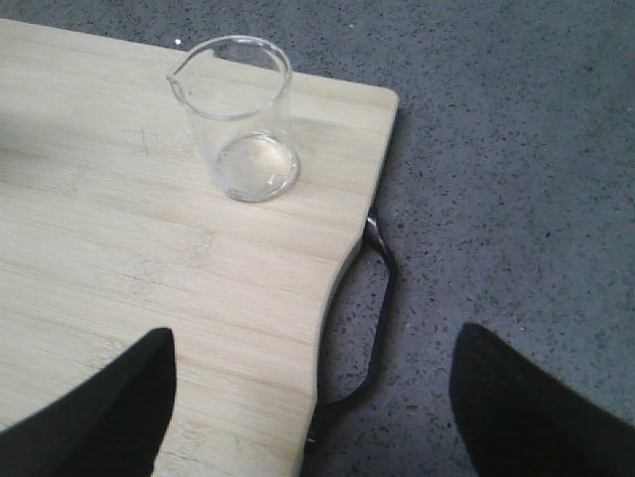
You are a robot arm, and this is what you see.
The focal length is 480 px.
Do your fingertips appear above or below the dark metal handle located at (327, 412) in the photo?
above
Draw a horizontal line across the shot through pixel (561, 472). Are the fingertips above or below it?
above
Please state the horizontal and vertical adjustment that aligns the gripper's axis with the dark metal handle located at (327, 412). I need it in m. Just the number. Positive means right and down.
[0.003, 0.062]
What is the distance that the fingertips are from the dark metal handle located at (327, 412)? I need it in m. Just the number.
0.082
